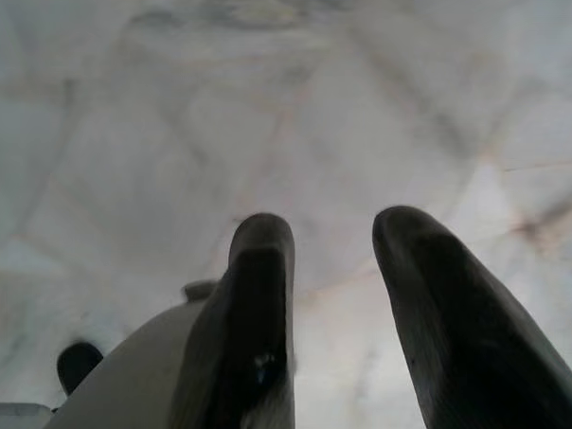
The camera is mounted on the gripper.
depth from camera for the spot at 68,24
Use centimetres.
80.1 cm
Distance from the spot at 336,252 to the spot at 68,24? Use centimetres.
72.5 cm
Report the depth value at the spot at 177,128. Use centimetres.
66.1 cm
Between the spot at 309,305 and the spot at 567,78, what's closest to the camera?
The spot at 309,305
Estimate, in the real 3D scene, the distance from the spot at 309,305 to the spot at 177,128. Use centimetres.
37.5 cm
